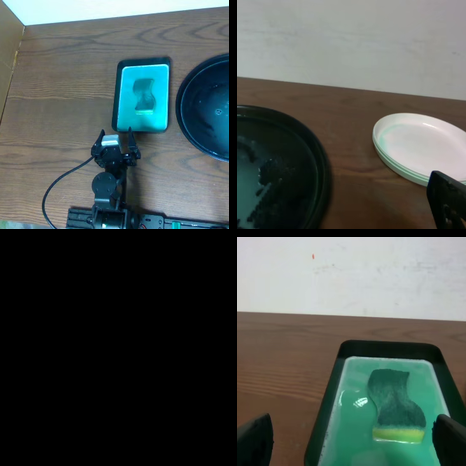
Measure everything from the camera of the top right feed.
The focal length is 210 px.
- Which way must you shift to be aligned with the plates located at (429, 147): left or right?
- Right.
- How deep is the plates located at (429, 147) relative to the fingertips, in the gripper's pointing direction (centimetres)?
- 25.1 centimetres.
